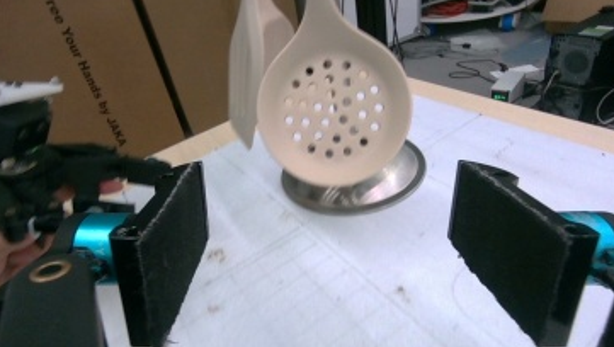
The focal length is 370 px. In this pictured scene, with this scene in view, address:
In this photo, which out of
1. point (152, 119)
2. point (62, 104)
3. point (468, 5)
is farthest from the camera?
point (468, 5)

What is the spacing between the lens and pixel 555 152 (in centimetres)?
35.5

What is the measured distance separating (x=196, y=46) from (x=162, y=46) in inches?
6.22

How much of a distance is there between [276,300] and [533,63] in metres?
2.203

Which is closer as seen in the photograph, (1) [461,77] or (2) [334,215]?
(2) [334,215]

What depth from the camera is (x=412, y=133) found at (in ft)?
1.404

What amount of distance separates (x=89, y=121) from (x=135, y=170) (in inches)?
62.74

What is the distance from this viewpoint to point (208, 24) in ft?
5.681

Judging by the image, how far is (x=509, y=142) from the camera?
1.253 ft

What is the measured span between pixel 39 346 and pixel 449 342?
229 millimetres

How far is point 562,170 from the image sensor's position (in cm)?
33.2

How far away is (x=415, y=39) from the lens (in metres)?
2.600

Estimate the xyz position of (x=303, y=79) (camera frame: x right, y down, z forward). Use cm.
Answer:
(-0.3, -6.6, 25.7)

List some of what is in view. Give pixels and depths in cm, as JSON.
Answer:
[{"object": "skimmer", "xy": [337, 113], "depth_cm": 25.9}]

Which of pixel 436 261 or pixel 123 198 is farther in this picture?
pixel 123 198

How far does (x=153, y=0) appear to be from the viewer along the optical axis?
158.0cm

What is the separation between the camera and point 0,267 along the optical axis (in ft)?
0.890

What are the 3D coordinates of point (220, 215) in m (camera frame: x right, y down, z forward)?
(-0.087, 0.041, 0.365)
